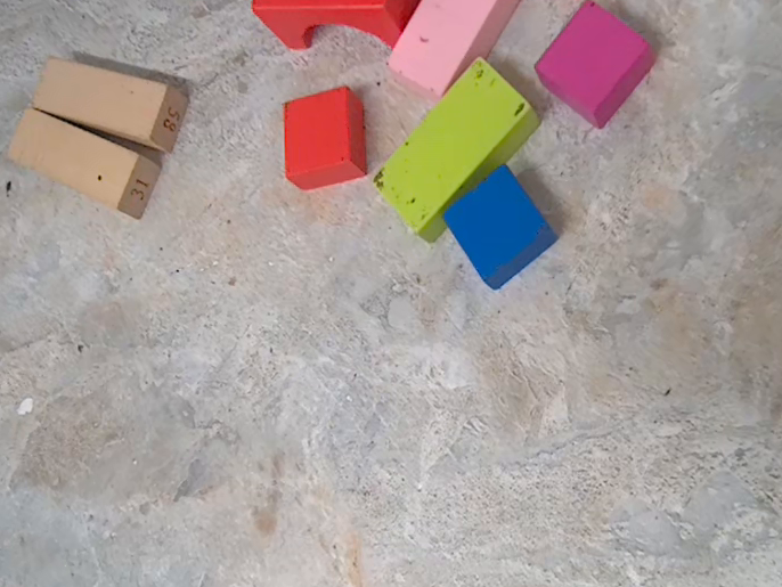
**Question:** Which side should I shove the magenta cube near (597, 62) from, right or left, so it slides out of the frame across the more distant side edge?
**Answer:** right

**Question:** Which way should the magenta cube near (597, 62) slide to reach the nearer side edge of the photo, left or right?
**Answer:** right

